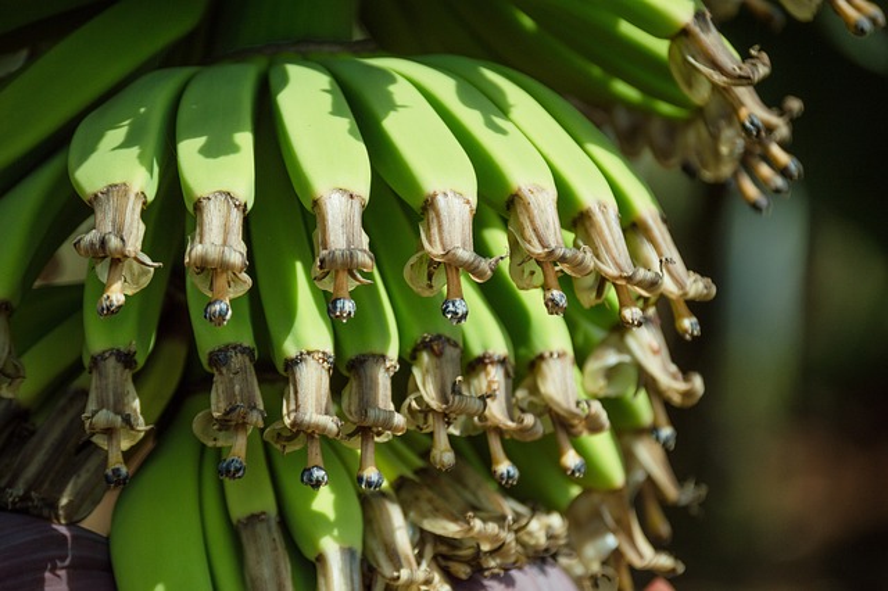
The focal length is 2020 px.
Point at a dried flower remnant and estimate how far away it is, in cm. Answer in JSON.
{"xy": [307, 412], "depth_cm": 69.7}
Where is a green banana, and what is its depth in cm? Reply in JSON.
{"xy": [293, 311], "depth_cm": 72.7}
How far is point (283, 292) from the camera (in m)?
0.738
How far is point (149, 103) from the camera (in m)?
0.756
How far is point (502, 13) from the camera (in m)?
0.872
